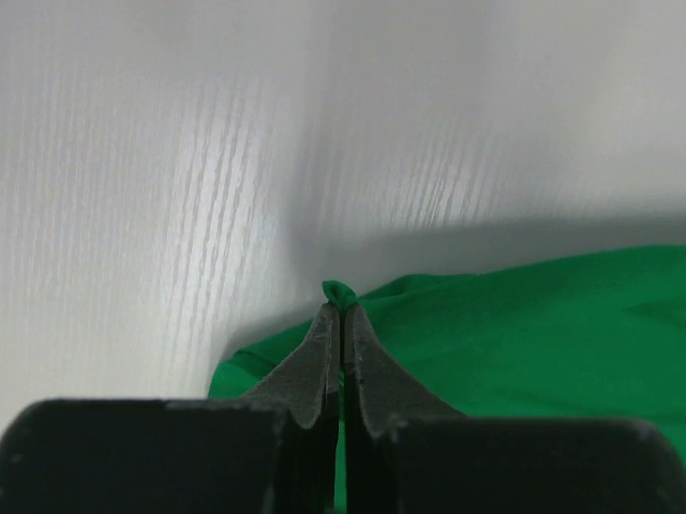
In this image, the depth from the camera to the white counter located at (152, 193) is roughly 180 mm.
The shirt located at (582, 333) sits 192 mm from the camera.
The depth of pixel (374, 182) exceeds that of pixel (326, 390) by 104 mm.
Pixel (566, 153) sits 188 mm from the camera.
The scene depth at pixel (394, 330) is 188 mm.
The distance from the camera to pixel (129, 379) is 203 mm.
